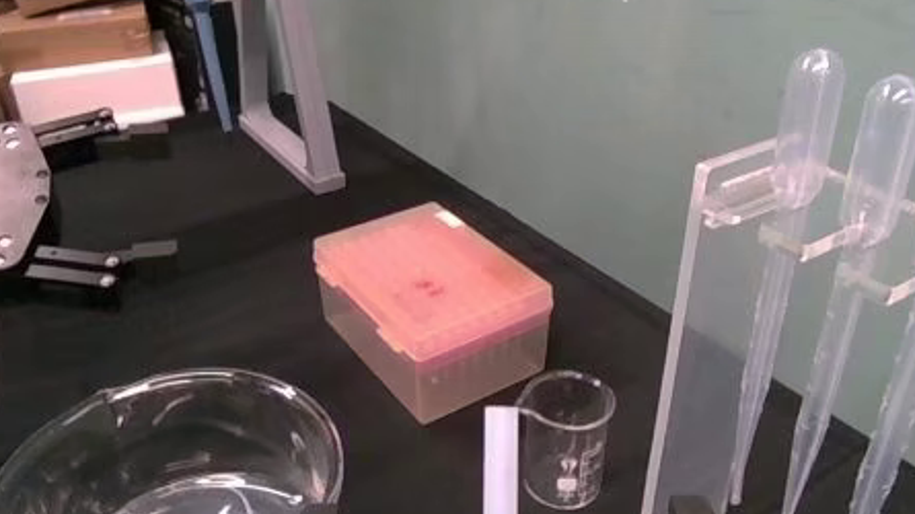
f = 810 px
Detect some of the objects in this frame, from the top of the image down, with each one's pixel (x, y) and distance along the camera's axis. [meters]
plastic transfer pipette: [811, 103]; 0.203 m
pink plastic box: [443, 315]; 0.394 m
small glass beaker: [566, 414]; 0.367 m

